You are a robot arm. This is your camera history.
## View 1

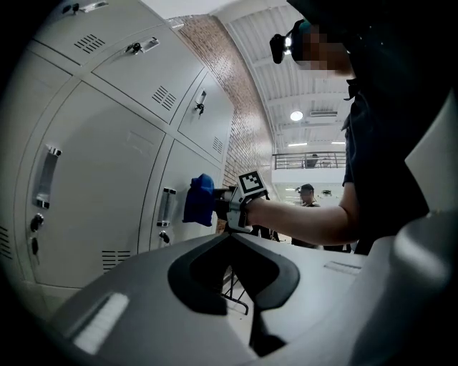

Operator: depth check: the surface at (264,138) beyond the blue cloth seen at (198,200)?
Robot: yes
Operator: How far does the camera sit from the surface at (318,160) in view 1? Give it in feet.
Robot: ~12.1 feet
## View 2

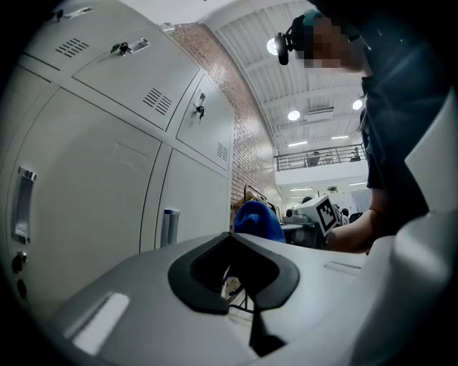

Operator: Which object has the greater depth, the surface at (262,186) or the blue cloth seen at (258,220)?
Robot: the surface at (262,186)
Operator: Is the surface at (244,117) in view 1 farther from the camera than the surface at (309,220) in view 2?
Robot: yes
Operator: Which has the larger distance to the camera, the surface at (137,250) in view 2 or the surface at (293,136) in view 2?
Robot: the surface at (293,136) in view 2
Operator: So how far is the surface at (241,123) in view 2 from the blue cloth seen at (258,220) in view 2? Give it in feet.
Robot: ~6.7 feet
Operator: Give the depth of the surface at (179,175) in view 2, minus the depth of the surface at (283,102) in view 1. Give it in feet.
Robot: -10.0 feet
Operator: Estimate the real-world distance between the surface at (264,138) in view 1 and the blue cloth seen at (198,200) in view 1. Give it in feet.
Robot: ~11.9 feet
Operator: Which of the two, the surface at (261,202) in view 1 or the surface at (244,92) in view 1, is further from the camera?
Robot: the surface at (244,92) in view 1
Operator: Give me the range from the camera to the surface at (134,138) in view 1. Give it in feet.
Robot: ~0.6 feet
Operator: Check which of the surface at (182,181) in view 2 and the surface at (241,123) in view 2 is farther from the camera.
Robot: the surface at (241,123) in view 2
